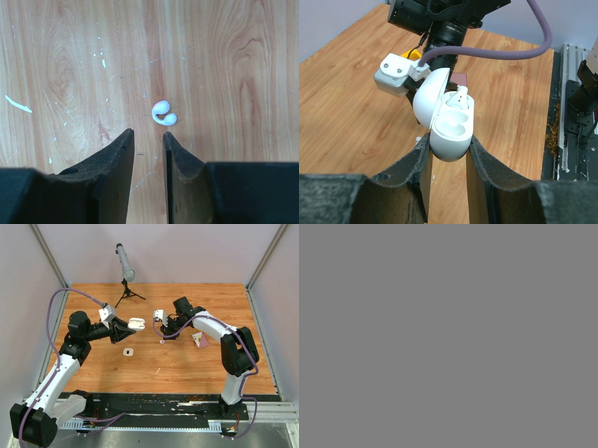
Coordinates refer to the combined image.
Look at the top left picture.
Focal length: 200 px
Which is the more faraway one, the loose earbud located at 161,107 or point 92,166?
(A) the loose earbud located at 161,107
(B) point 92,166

A

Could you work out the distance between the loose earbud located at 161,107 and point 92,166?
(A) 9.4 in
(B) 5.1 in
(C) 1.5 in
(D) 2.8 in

B

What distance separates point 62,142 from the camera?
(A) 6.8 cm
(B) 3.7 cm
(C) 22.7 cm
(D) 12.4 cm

C

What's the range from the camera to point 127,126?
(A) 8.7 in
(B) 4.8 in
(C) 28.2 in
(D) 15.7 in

A

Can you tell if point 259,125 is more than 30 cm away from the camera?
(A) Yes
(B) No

B

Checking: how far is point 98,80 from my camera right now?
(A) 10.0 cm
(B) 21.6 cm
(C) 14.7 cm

B

